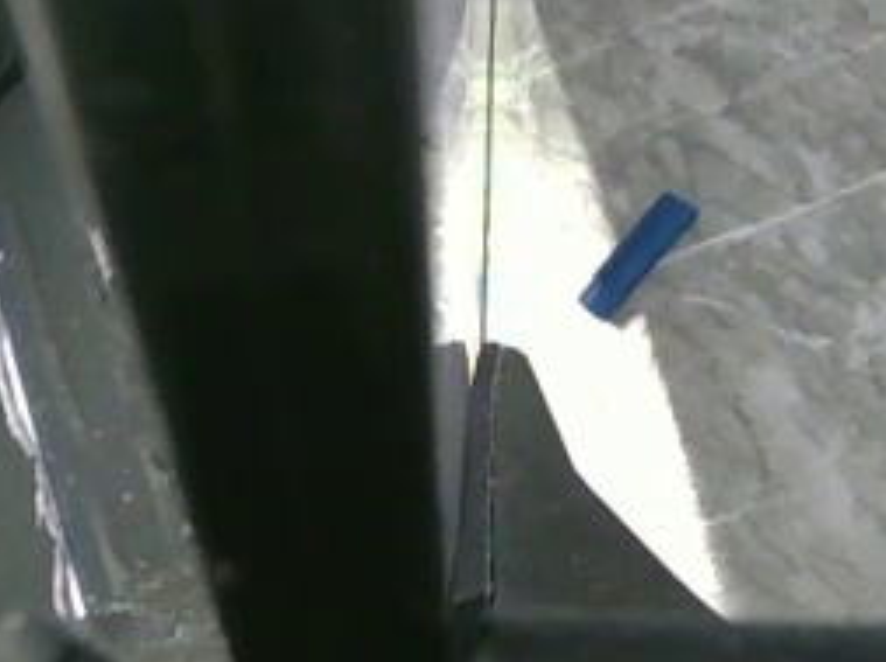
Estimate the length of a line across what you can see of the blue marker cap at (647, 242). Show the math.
Actual size ≈ 4.1 cm
Edges: (590, 311), (683, 201)
Size in the image = √((683 − 590)² + (311 − 201)²) = 144 px
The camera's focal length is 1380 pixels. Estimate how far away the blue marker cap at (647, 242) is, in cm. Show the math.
Distance = focal length × actual size / size in the image = 1380 × 4.1 / 144 = 39.3 cm
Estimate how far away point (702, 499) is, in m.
0.361
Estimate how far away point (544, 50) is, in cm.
44.2
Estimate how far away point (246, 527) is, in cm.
6.0
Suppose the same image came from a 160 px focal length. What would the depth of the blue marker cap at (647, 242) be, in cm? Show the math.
Distance = focal length × actual size / size in the image = 160 × 4.1 / 144 = 4.6 cm
